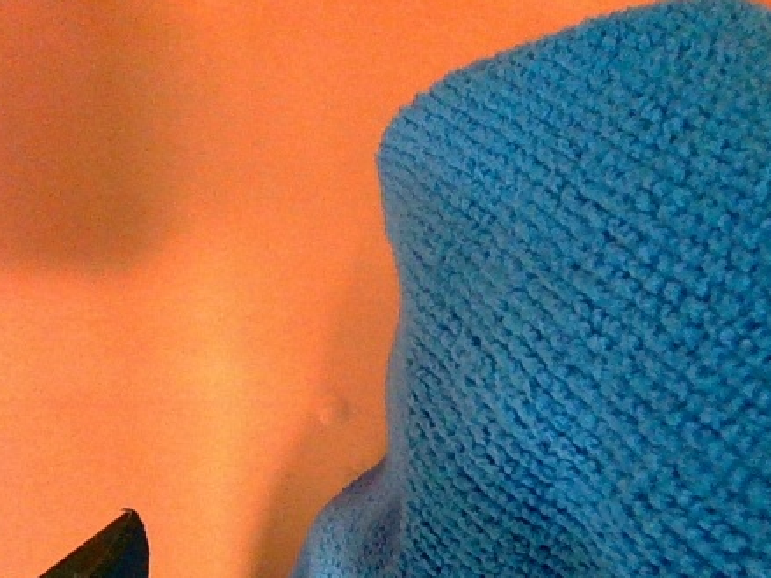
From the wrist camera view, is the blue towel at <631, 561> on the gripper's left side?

No.

